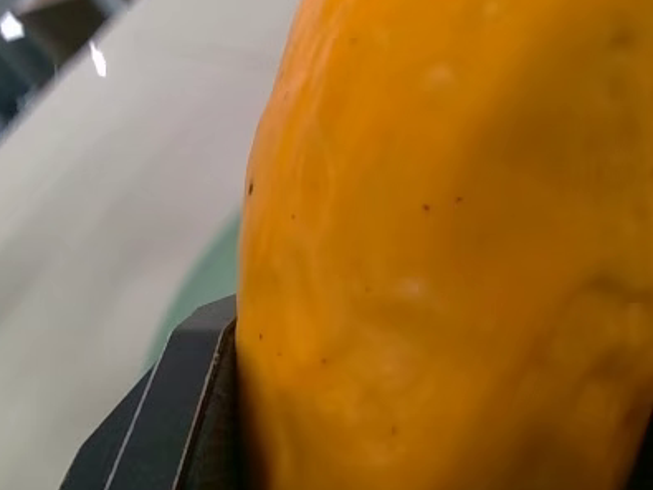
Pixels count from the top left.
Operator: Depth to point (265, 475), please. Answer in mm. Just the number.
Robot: 67
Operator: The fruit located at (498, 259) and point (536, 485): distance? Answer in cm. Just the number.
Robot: 2.3
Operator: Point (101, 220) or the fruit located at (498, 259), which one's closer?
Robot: fruit located at (498, 259)
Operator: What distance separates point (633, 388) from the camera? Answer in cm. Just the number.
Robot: 6.3
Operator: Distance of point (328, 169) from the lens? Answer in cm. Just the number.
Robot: 6.2
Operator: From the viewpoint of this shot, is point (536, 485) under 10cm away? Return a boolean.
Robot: True
